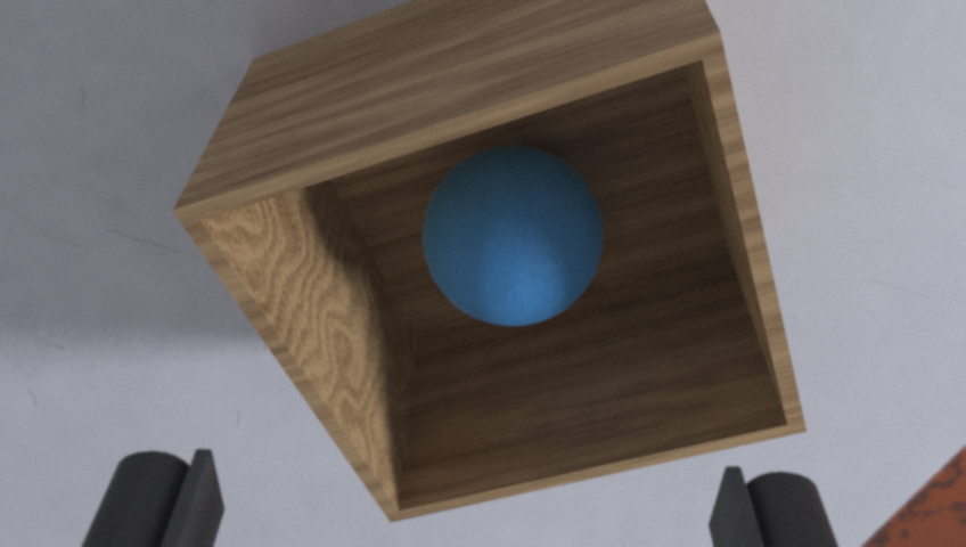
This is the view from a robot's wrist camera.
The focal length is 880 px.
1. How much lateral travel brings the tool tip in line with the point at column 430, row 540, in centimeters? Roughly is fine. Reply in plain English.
Measured left/right from the fingertips, the point at column 430, row 540 sits 2 cm left.
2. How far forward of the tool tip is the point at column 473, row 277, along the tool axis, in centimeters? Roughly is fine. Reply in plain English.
The gripper's remaining advance to be level with the point at column 473, row 277 is 7 cm.
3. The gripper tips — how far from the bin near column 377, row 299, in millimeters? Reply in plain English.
The distance separating the bin near column 377, row 299 from the fingertips is 112 mm.
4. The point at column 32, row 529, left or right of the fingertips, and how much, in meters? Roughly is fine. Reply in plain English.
To line the gripper up with the point at column 32, row 529, it needs to move 0.15 m left.
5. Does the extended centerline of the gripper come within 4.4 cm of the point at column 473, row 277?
yes
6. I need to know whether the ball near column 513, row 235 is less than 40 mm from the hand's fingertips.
no
